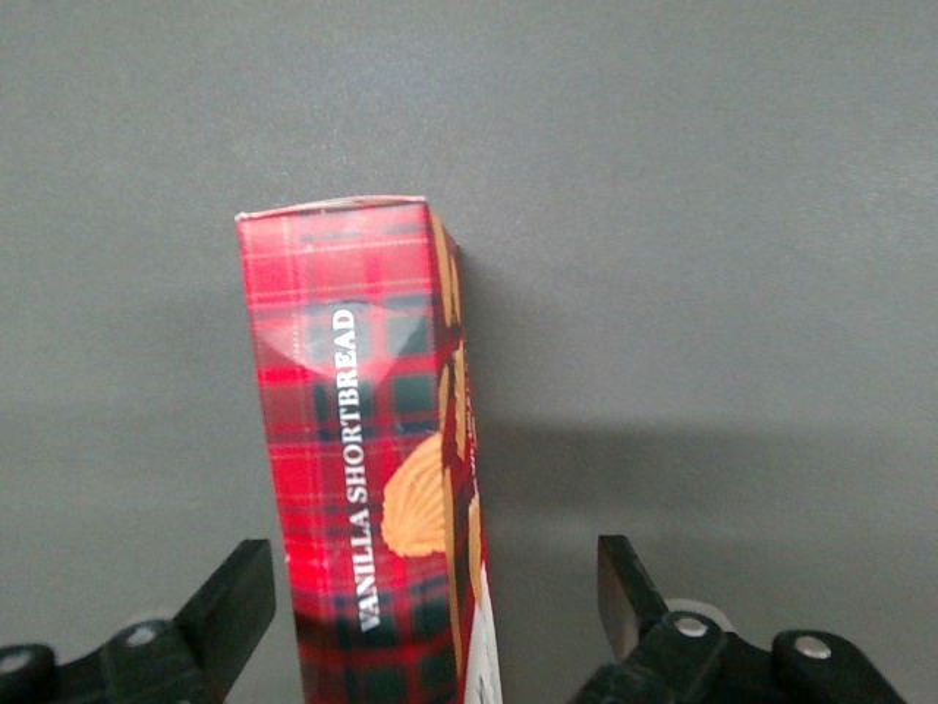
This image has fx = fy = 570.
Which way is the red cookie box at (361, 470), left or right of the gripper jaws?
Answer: I'm going with left.
